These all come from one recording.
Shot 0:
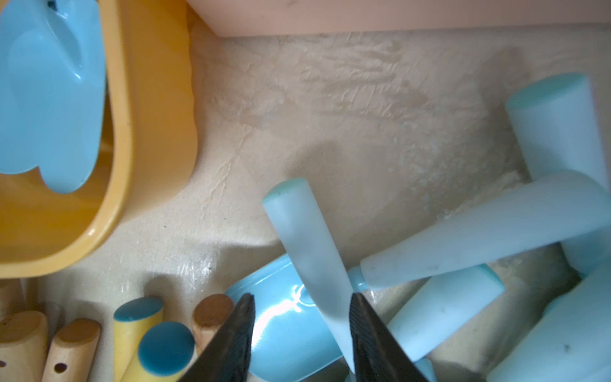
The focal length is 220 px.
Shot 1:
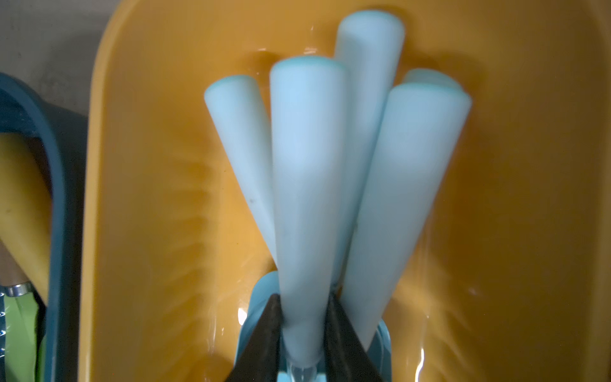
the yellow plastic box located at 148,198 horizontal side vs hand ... left
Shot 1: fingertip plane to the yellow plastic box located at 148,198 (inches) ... 1
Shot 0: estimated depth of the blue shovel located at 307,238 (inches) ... 4
